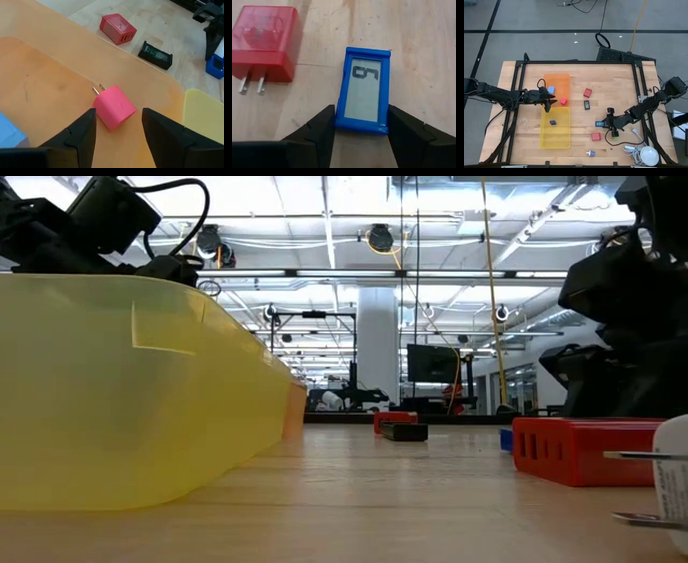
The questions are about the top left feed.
the point at (115, 76) depth value - 0.21 metres
camera-to-pink adapter @ (113, 107) distance - 0.17 metres
viewer distance to the point at (129, 119) - 0.21 metres
the point at (171, 56) vs the point at (63, 123) farther - the point at (171, 56)
the point at (60, 93) → the pink adapter @ (113, 107) length - 0.07 metres
